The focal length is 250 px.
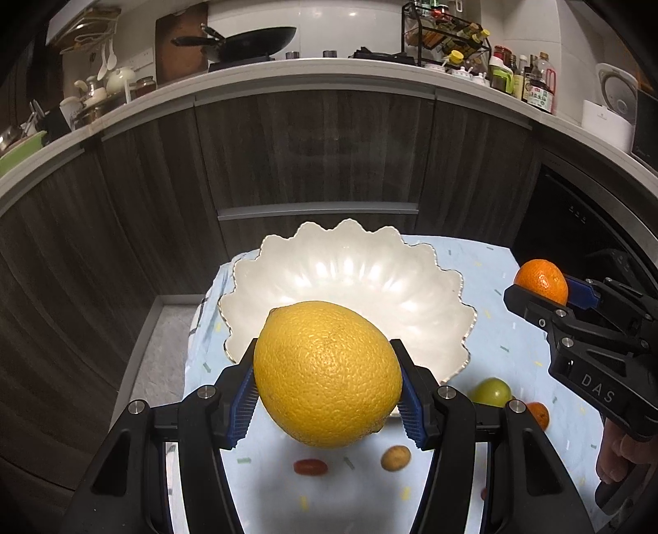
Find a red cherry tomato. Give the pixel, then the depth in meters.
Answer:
(311, 467), 0.183 meters

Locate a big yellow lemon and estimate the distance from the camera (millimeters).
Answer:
[328, 374], 71 millimeters

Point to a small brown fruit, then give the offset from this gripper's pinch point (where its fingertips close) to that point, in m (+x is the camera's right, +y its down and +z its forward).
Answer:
[396, 458], offset (0.064, 0.129, 0.052)

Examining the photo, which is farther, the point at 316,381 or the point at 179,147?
the point at 179,147

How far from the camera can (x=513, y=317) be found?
311 millimetres

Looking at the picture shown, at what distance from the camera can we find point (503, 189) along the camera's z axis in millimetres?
628

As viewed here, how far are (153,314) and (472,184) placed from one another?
1.24 metres

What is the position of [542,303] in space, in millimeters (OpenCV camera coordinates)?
(126, 14, 106)

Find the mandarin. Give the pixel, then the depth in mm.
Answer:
[542, 284], 116 mm

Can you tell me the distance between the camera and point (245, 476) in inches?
7.04

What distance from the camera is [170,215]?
25.38 inches

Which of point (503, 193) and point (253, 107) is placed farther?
point (503, 193)

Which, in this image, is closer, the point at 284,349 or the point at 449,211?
the point at 284,349

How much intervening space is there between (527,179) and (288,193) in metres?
0.77

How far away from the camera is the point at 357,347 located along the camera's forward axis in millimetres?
78

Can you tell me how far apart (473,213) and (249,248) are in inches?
28.62

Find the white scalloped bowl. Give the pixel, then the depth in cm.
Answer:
(350, 271), 37.1 cm

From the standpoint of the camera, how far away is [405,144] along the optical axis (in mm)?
553

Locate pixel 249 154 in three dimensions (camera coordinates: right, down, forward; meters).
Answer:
(-0.192, -0.315, 0.555)

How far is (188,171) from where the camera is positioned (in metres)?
0.56

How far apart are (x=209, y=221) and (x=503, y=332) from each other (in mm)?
755

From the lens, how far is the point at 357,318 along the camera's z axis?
0.09m
